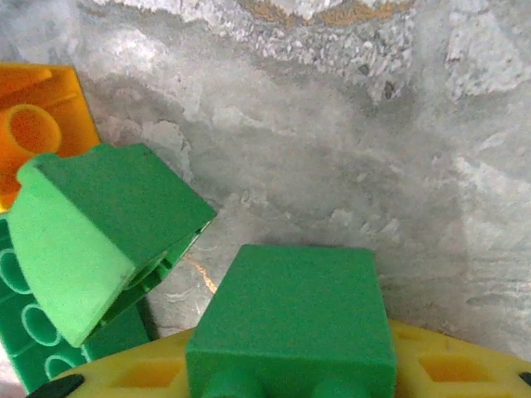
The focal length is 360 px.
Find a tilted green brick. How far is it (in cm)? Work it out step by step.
Location: (101, 231)
Opposite edges: (43, 156), (143, 280)
Size in pixels = sqrt((143 - 43)^2 + (280 - 156)^2) = 159 px
True size: about 3.3 cm
Distance from the camera = focal length * true size / size in pixels = 360 * 3.3 / 159 = 7.5 cm
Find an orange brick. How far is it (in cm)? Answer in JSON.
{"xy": [36, 129], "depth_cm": 8.7}
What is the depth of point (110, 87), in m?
0.095
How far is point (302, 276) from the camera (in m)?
0.077
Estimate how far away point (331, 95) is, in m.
0.080
